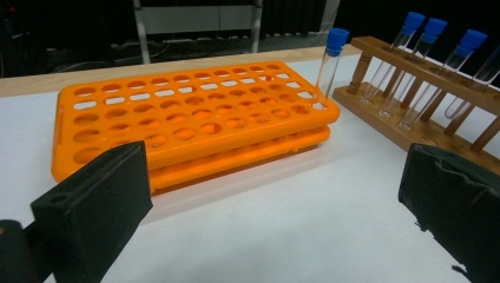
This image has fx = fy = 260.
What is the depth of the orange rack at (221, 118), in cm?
21.8
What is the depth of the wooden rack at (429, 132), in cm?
27.0
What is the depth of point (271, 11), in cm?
225.1
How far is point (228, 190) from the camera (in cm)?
22.5
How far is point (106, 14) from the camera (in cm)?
179.2
